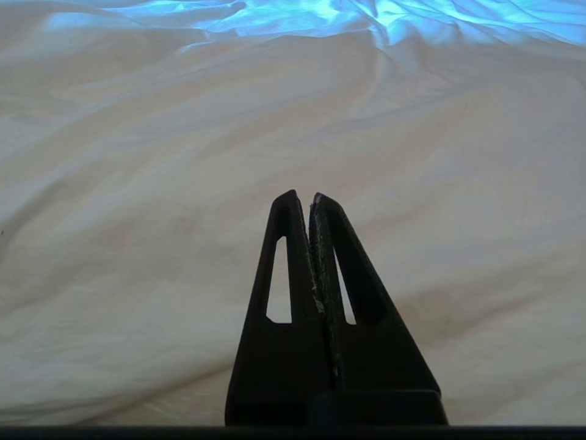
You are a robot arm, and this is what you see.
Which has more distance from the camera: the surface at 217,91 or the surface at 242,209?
the surface at 217,91

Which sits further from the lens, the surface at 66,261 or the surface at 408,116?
the surface at 408,116

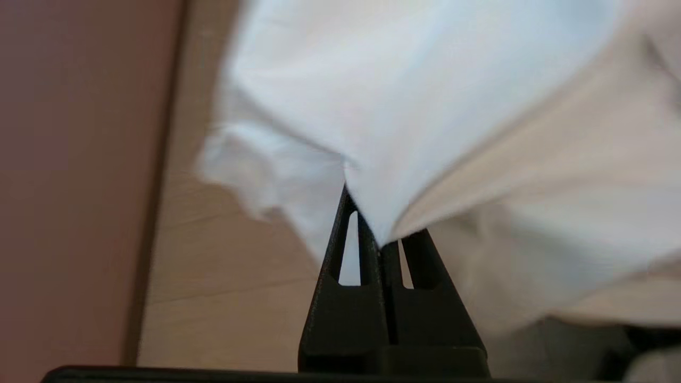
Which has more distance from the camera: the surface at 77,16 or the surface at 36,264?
the surface at 77,16

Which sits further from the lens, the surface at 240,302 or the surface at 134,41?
the surface at 134,41

